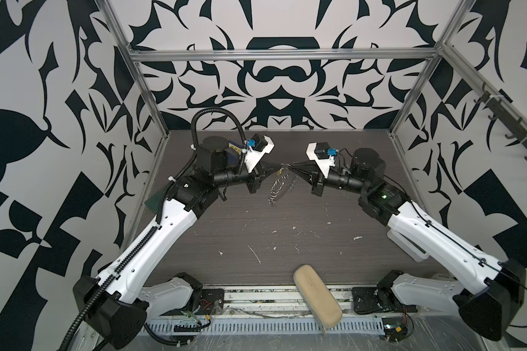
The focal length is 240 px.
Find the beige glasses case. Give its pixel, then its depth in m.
(328, 311), 0.702 m
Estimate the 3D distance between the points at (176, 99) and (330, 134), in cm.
77.3
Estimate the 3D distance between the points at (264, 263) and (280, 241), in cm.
9.5
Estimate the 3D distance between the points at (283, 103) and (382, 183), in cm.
69.3
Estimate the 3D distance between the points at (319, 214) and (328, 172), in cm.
40.0
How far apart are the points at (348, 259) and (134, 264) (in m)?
0.690
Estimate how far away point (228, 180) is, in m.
0.569
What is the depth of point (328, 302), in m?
0.727
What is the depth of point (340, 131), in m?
1.224
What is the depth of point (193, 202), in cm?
47.9
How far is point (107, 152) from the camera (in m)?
0.849
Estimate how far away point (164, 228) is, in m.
0.449
